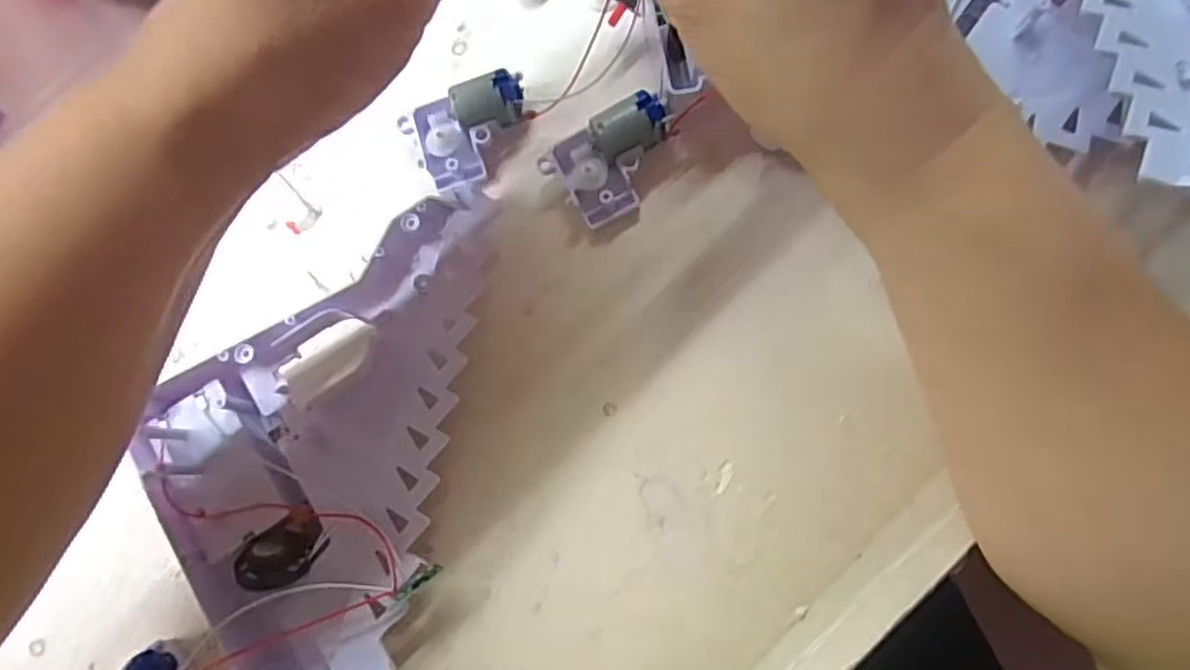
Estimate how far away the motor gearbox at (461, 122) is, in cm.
27.0
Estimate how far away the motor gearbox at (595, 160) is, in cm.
26.3
